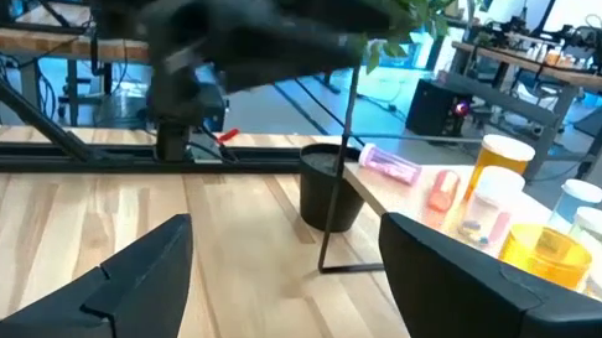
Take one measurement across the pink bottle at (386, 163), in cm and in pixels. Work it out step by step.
True size ≈ 6.2 cm
Edges: (362, 152), (416, 177)
Size in pixels = √((416 - 362)² + (177 - 152)²) = 60 px
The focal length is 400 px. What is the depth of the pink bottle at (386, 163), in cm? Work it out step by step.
Distance = focal length × true size / size in pixels = 400 × 6.2 / 60 = 41.3 cm
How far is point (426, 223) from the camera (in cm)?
35.9
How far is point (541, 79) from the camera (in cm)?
315.0
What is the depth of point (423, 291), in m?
0.087
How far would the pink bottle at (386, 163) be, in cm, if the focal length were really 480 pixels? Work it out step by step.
Distance = focal length × true size / size in pixels = 480 × 6.2 / 60 = 49.6 cm
